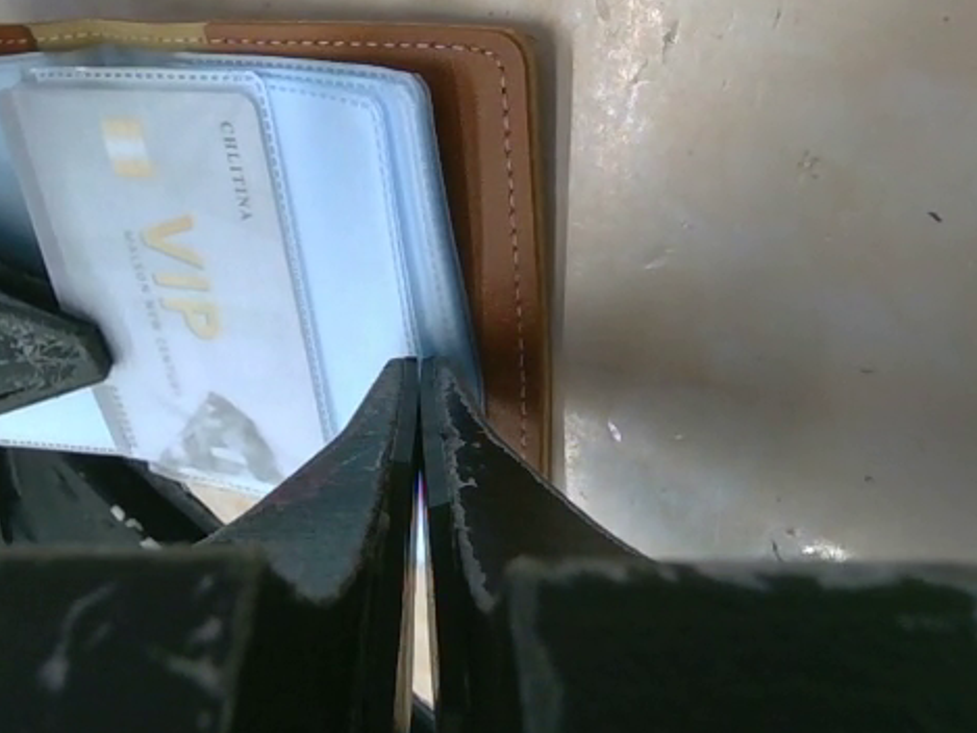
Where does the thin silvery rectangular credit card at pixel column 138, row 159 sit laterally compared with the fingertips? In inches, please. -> 2.0 in to the left
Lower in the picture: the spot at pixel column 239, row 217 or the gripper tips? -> the gripper tips
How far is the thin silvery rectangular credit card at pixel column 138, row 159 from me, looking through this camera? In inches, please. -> ~6.3 in
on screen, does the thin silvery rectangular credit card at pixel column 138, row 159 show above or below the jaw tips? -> above
